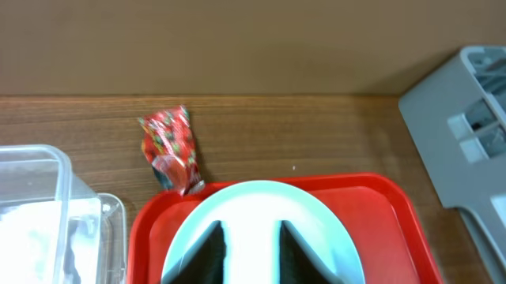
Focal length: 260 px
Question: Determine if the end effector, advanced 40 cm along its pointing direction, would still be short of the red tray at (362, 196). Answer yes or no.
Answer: no

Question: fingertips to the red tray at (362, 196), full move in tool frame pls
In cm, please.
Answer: 12.8 cm right, then 11.7 cm down, then 17.1 cm forward

